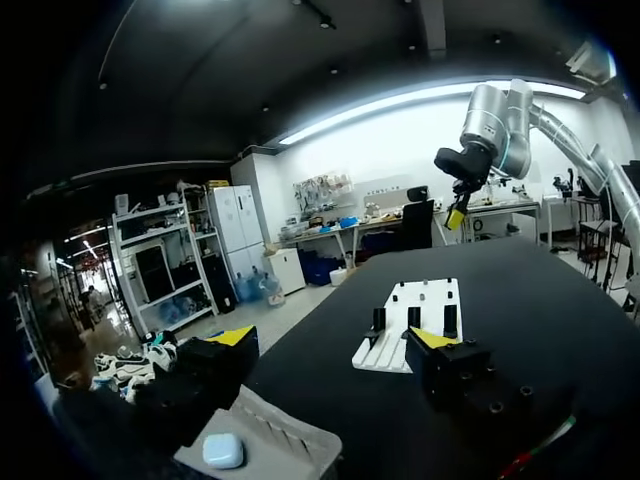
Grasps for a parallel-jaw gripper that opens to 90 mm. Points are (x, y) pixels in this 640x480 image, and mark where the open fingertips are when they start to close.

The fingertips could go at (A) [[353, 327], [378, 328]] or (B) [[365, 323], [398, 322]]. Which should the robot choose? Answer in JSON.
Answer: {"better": "B", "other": "finger_hits_object"}

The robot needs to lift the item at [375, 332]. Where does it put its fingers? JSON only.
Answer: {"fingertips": [[370, 321], [393, 330]]}

